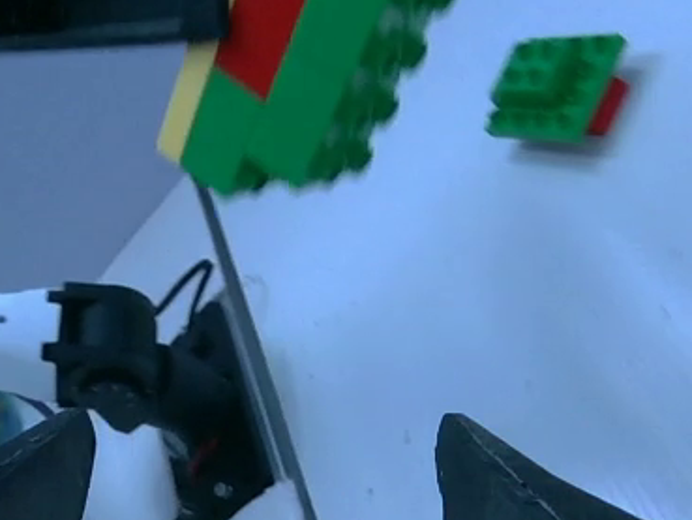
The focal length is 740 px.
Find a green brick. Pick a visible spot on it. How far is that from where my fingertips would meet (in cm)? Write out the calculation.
Where the fingertips would meet: pixel (261, 426), depth ≈ 14.9 cm
Green brick: pixel (556, 79), depth ≈ 40.3 cm
Forward = object depth - fingertip depth = 40.3 - 14.9 = 25.4 cm
Right of the fingertips ≈ 15.3 cm
Down from the fingertips ≈ -15.9 cm
Distance = √(forward² + right² + down²) = √(25.4² + 15.3² + (-15.9)²) = 33.6 cm
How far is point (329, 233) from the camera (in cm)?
57.8
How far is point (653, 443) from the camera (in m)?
0.338
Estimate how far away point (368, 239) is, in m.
0.539
